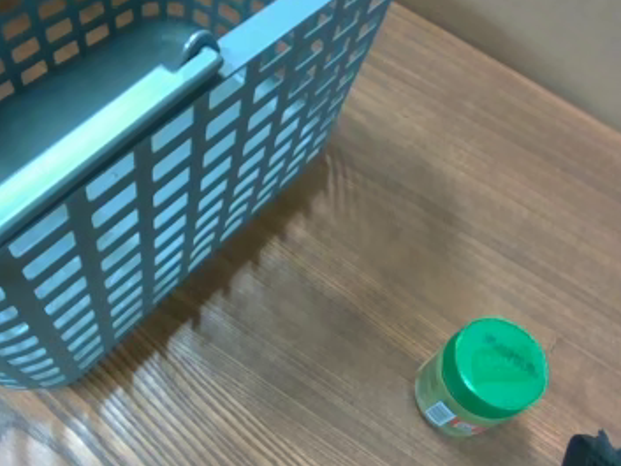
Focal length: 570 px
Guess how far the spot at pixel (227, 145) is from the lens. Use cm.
31.2cm
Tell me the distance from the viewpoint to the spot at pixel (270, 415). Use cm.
42.1cm
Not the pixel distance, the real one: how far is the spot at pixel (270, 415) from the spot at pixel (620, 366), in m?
0.307m
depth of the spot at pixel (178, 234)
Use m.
0.345m
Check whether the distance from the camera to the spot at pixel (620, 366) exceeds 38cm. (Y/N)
Y
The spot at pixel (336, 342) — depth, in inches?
18.3in
